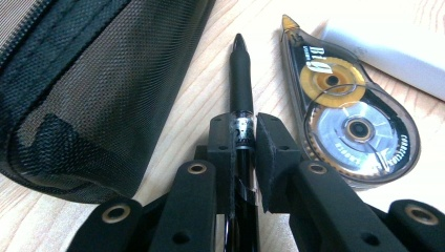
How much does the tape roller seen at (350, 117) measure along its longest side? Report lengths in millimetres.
About 84 millimetres.
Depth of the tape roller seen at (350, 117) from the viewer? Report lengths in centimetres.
Looks like 10.2 centimetres.
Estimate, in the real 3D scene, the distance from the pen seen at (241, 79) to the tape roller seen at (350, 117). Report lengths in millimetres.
Roughly 52 millimetres.
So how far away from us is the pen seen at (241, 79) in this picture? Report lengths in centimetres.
Depth: 10.8 centimetres.
